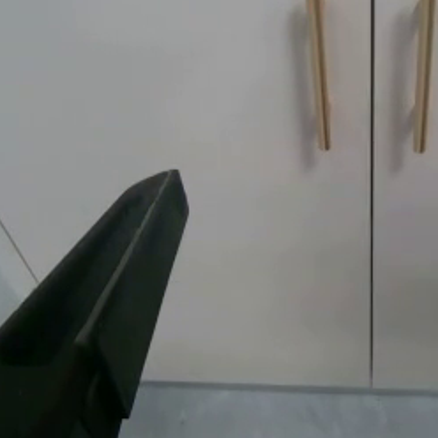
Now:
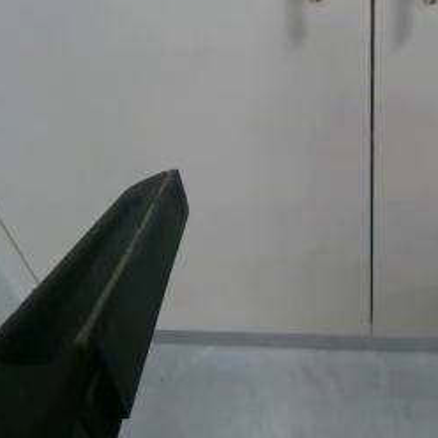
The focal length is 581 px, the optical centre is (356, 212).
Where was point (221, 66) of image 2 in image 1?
[243, 184]
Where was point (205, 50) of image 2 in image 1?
[229, 172]
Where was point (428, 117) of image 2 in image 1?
[419, 226]
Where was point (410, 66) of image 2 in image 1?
[404, 189]
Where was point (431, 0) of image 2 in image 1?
[421, 145]
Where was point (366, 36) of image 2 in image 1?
[366, 167]
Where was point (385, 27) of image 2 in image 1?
[383, 162]
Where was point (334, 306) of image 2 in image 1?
[338, 364]
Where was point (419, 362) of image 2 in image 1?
[415, 406]
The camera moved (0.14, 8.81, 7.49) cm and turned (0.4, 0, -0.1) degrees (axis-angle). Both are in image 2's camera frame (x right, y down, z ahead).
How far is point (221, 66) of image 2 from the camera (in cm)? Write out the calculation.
In image 1: (243, 184)
Lens distortion: small
Without the rotation = (243, 184) rotated by (-0.4, 0, 0.1) degrees = (243, 188)
Parallax in y = 188 − 66 = 122 px
Pixels from centre = 188 − 212 = -24 px
Depth = (focal length × move down − pixels from centre × move ahead) / parallax = (581 × 8.81 − (-24) × 7.49) / 122 = (5118.61 − (-179.76)) / 122 = 5298.37 / 122 = 43.4 cm
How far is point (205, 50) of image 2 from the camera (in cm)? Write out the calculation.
In image 1: (229, 172)
Lens distortion: small
Without the rotation = (229, 172) rotated by (-0.4, 0, 0.1) degrees = (229, 176)
Parallax in y = 176 − 50 = 126 px
Pixels from centre = 176 − 212 = -36 px
Depth = (focal length × move down − pixels from centre × move ahead) / parallax = (581 × 8.81 − (-36) × 7.49) / 126 = (5118.61 − (-269.64)) / 126 = 5388.25 / 126 = 42.8 cm
